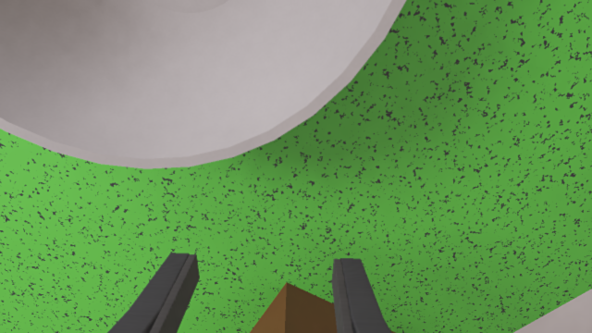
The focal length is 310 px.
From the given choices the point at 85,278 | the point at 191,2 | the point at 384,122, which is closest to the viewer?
the point at 191,2

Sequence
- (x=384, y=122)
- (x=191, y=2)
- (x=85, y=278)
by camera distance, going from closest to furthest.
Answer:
(x=191, y=2)
(x=384, y=122)
(x=85, y=278)

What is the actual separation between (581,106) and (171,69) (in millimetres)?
170

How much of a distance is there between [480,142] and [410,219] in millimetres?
48

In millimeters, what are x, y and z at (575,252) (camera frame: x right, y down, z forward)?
(146, 45, 160)

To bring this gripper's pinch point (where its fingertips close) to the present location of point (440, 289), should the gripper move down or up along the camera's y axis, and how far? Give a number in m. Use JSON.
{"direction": "down", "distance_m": 0.035}

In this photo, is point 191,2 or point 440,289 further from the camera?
point 440,289

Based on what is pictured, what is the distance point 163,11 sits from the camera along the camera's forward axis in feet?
0.375

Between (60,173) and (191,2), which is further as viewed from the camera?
(60,173)

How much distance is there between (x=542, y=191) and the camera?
0.147 meters

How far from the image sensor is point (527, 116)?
5.24 inches

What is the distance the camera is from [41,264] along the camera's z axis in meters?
0.162

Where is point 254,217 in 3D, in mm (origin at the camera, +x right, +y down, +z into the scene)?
(-20, 25, 152)

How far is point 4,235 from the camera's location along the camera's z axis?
156mm

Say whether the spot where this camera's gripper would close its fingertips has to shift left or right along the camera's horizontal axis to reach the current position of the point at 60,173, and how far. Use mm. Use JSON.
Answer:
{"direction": "left", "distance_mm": 100}

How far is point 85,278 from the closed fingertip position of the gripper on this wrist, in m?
0.127

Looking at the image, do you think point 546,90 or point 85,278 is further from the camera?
point 85,278

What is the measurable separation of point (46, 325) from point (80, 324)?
2.0cm

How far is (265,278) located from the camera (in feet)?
0.545

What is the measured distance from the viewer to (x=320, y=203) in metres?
0.149

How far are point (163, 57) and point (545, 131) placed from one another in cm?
16.3

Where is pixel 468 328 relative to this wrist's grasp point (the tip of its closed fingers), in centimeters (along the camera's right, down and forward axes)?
(11.1, 6.2, 8.1)

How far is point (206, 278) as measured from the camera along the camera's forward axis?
0.545 ft

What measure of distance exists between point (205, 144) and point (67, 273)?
5.46 inches

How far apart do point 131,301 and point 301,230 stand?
0.346 feet

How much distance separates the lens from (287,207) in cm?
15.0

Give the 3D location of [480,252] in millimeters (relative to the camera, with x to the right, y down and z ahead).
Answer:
(96, 45, 160)
